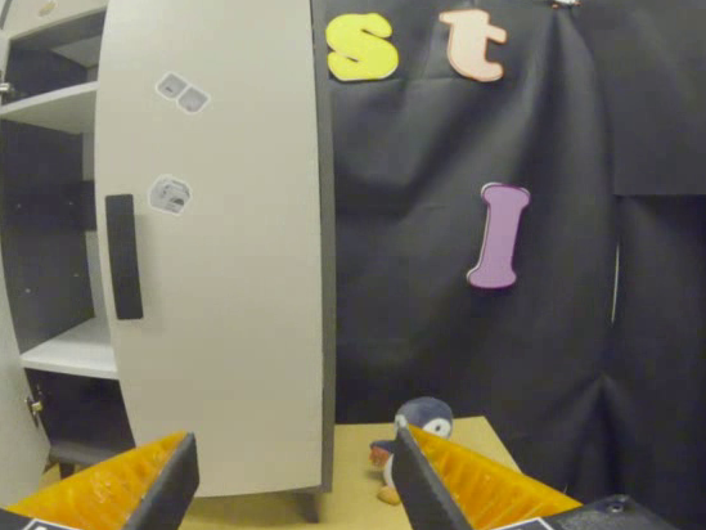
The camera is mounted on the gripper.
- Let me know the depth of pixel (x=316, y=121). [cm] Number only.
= 46.3
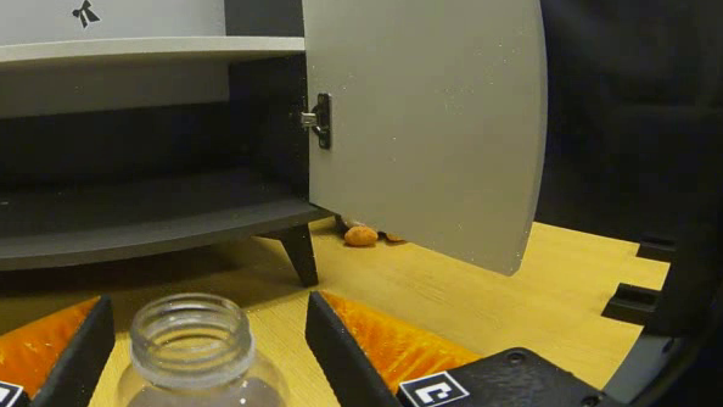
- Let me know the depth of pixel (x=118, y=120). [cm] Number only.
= 45.5
